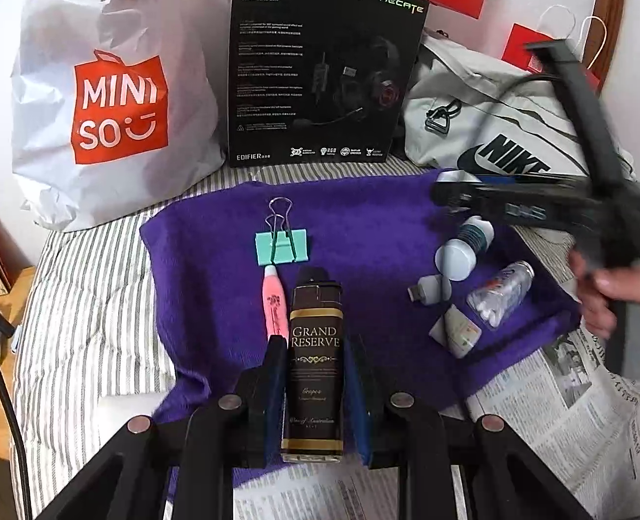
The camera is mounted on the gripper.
3D distance between the spot at pixel <524, 390> and the spot at pixel <293, 10> (centimeters) = 40.2
line length the spot at pixel <550, 257> to the spot at pixel <426, 426> (centimeters) = 38.6
the spot at pixel <120, 199>/the spot at pixel <524, 390> closer to camera = spot at pixel <524, 390>
the spot at pixel <550, 257> depth from viewpoint (centimeters) = 32.1
